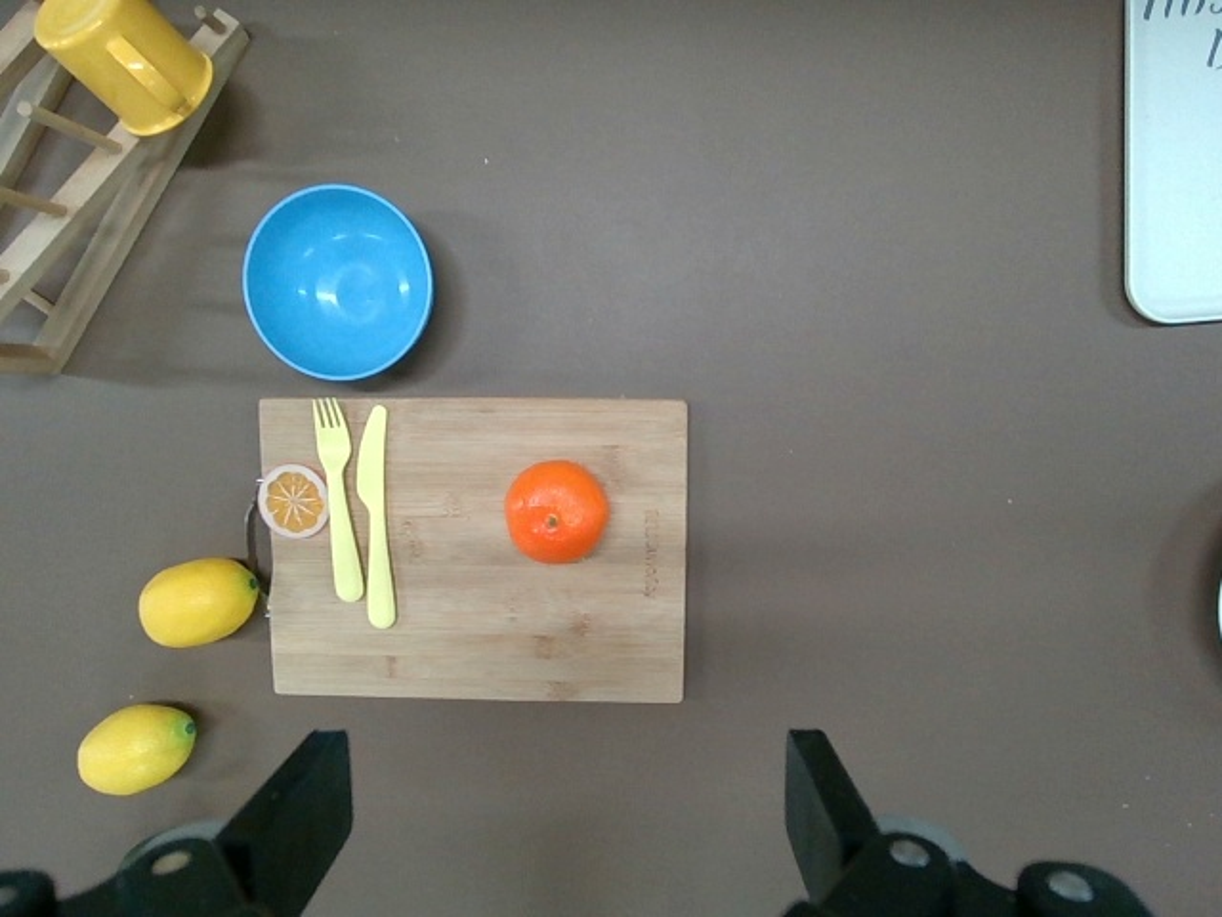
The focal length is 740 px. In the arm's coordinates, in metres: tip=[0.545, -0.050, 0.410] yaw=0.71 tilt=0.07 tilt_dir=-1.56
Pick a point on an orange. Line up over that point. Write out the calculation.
Orange: pixel (558, 512)
Where the gripper would land: (628, 471)
Gap right in the picture ≈ -0.047 m
Gap up in the picture ≈ -0.020 m
Picture right, in the arm's axes = (cos(yaw), sin(yaw)) = (cos(0.71), sin(0.71)) = (0.758, 0.652)
Picture up, in the arm's axes = (-sin(yaw), cos(yaw)) = (-0.652, 0.758)
Move = gap right × picture right + gap up × picture up = -0.047 × (0.758, 0.652) + (-0.020) × (-0.652, 0.758) = (-0.023, -0.046) m
Target = tip + move = (0.545, -0.050) + (-0.023, -0.046) = (0.522, -0.096) m
Length of the move = √((-0.023)² + (-0.046)²) = 0.051 m
Lined up before moving (within 0.02 m)? 0.051 ≥ 0.02, so no
